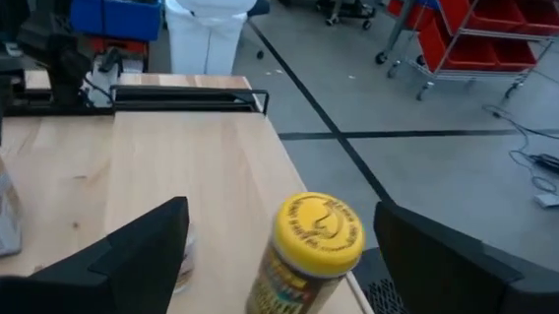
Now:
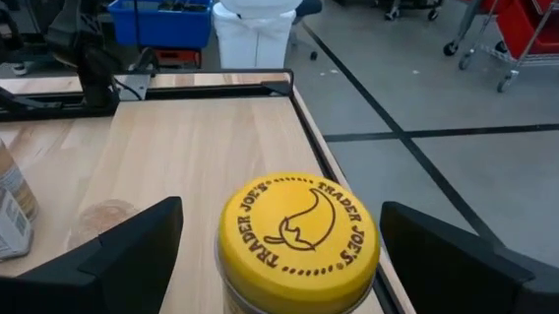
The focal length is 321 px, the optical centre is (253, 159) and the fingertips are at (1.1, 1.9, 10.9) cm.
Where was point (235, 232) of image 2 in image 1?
[289, 229]
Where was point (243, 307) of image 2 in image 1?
[293, 271]
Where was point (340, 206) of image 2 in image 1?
[341, 213]
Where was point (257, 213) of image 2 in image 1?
[301, 218]
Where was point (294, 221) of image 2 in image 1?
[321, 223]
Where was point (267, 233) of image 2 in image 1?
[309, 229]
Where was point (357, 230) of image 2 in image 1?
[352, 226]
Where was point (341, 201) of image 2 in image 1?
[342, 210]
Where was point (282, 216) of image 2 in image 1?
[314, 219]
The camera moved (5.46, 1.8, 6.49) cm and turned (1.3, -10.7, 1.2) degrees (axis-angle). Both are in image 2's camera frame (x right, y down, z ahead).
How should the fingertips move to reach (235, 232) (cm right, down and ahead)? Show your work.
Match in image 1: (289, 229)
Lens distortion: small
With the camera's turn undone = (289, 229) rotated by (-1.3, 10.7, -1.2) degrees = (354, 238)
Parallax in x = 354 - 235 = 119 px
Pixels from centre = 354 - 253 = 101 px
Depth = (focal length * move right - pixels from centre * move ahead) / parallax = (321 * 5.46 - 101 * 6.49) / 119 = (1752.66 - 655.49) / 119 = 1097.17 / 119 = 9.2 cm
Right of the camera = (x - centre x) * depth / focal length = (235 - 253) * 9.2 / 321 = -0.5 cm
Down from the camera = (y - centre y) * depth / focal length = (232 - 159) * 9.2 / 321 = 2.1 cm
From the fingertips = (right, down, depth) - fingertips = (-0.5, 2.1, 9.2) - (1.1, 1.9, 10.9) = (-1.6, 0.2, -1.7) cm
Is that point where the fingertips would close? yes
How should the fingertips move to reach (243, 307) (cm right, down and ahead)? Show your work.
Match in image 1: (293, 271)
Lens distortion: small
With the camera's turn undone = (293, 271) rotated by (-1.3, 10.7, -1.2) degrees = (359, 283)
Parallax in x = 359 - 243 = 116 px
Pixels from centre = 359 - 253 = 106 px
Depth = (focal length * move right - pixels from centre * move ahead) / parallax = (321 * 5.46 - 106 * 6.49) / 116 = (1752.66 - 687.94) / 116 = 1064.72 / 116 = 9.2 cm
Right of the camera = (x - centre x) * depth / focal length = (243 - 253) * 9.2 / 321 = -0.3 cm
Down from the camera = (y - centre y) * depth / focal length = (307 - 159) * 9.2 / 321 = 4.2 cm
From the fingertips = (right, down, depth) - fingertips = (-0.3, 4.2, 9.2) - (1.1, 1.9, 10.9) = (-1.4, 2.3, -1.7) cm
Is that point where the fingertips would close? maybe
